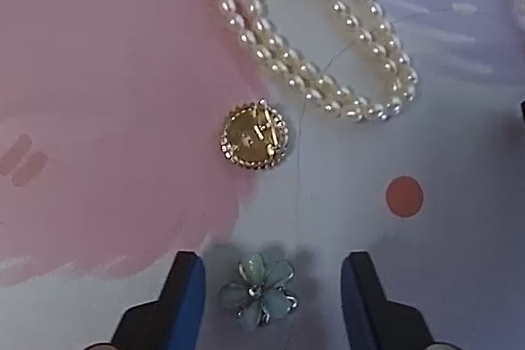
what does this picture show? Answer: it shows a few pieces of jewelry on a pastel printed surface, with a gripper's fingers at the bottom edge.
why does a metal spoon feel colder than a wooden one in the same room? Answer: metal conducts heat away from your hand faster than wood does.
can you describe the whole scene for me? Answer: a pearl-like necklace, a round gold piece with a sparkly rim and a pale teal flower-shaped piece lie on a pink, white and pale purple surface. two dark gripper fingers with blue inner sides reach in from the bottom, one on each side of the flower.
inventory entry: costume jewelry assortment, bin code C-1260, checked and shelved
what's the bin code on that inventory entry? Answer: the bin code is C-1260.
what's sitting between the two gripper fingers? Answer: the teal flower-shaped piece
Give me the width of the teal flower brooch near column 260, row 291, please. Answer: Just about 21 mm.
